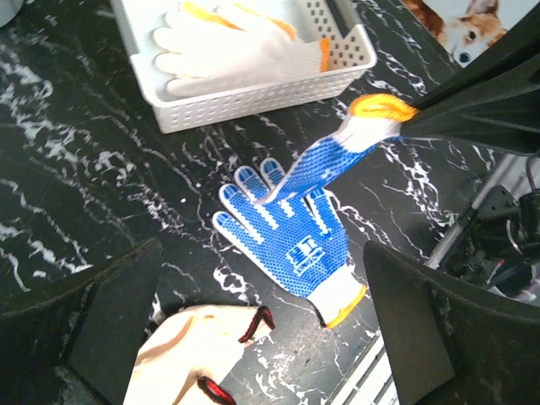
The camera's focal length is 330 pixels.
* **the white storage basket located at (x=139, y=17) range from camera:** 43.1 centimetres
* **the blue-dotted glove located at (x=293, y=238) offset left or right of the fingertips:** Right by 3.7 centimetres
* **sideways offset of the white storage basket from fingertips:** Left by 16.6 centimetres
